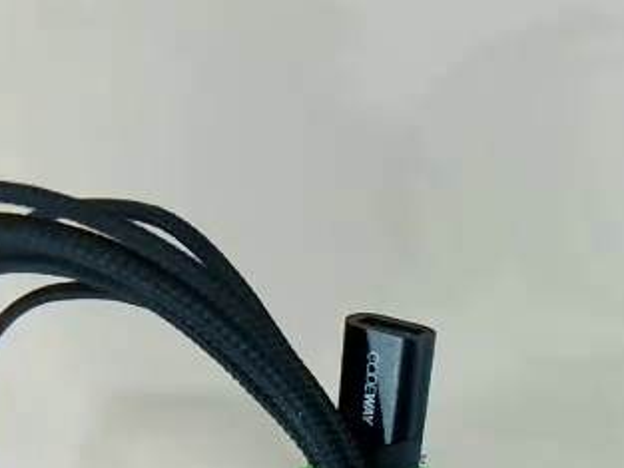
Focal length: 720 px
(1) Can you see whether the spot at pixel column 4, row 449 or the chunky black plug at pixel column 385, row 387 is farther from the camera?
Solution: The spot at pixel column 4, row 449.
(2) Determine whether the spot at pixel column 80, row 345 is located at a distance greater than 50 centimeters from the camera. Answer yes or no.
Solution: No.
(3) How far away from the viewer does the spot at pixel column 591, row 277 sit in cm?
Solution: About 30.4 centimeters.
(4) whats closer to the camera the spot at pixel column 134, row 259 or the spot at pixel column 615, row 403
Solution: The spot at pixel column 134, row 259.
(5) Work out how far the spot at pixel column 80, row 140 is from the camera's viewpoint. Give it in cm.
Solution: About 35.0 centimeters.
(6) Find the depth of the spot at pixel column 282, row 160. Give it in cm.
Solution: About 32.6 centimeters.
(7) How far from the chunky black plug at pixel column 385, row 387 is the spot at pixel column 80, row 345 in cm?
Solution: About 30.2 centimeters.
